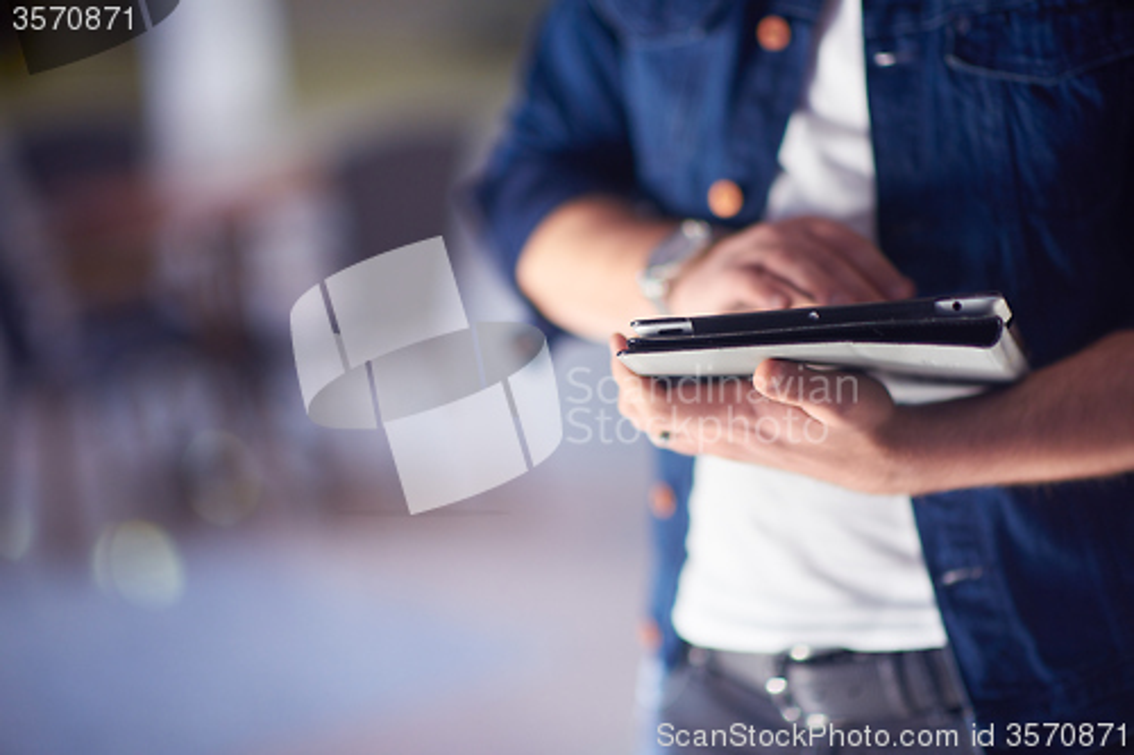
[request] The point at (491, 431) and the tablet computer at (842, 343): which of them is farther from the lens?
[reply] The point at (491, 431)
[request] Tell me how far into the scene the point at (842, 103) sits, measured from the camera.
[reply] 1072 mm
[request] Along the viewing direction, how far away is the point at (826, 32)?
[reply] 1078 mm
[request] Q: distance between the point at (491, 431) and the tablet computer at (842, 343)?
[reply] 389 mm
[request] How far is the point at (826, 32) located from the point at (894, 130)?
[reply] 119 mm
[request] How far back from the lens is the point at (894, 130)?
[reply] 1016 mm
